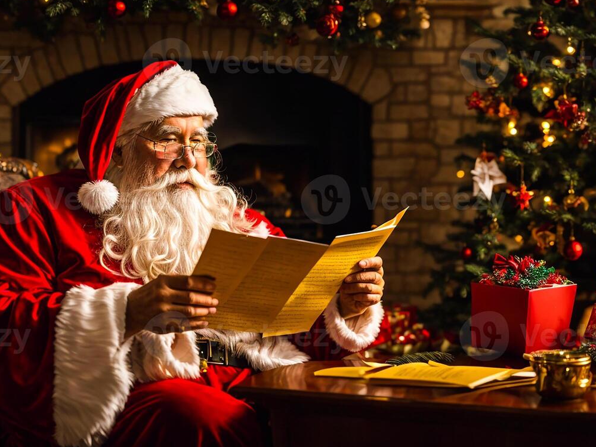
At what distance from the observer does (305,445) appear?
5.44 ft

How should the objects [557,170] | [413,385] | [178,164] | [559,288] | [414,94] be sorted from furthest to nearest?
1. [414,94]
2. [557,170]
3. [178,164]
4. [559,288]
5. [413,385]

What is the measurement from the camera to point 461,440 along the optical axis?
1.57m

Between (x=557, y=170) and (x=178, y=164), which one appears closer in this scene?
(x=178, y=164)

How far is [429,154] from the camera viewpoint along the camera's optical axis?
4582 mm

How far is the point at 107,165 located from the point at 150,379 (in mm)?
697

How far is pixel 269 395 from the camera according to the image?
1625 mm

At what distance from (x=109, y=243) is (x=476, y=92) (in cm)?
201

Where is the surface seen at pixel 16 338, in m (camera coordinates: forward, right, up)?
(1.89, -0.66, -0.27)

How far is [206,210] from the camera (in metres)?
2.44

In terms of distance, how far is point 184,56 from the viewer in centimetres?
450

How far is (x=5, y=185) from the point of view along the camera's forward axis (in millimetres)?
2612

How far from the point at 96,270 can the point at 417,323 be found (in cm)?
227

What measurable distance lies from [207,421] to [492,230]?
208cm

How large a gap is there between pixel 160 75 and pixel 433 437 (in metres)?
1.47

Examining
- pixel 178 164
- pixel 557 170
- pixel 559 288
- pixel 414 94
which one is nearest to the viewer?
pixel 559 288

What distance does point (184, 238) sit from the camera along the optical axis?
236cm

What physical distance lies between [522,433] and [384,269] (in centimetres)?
318

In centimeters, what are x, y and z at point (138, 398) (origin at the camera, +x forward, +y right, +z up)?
(193, -38, -42)

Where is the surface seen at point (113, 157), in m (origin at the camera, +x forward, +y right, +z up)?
(2.53, -0.58, 0.21)

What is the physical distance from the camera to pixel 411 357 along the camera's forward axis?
1973mm

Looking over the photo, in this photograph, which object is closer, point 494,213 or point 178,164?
point 178,164

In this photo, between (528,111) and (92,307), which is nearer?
(92,307)
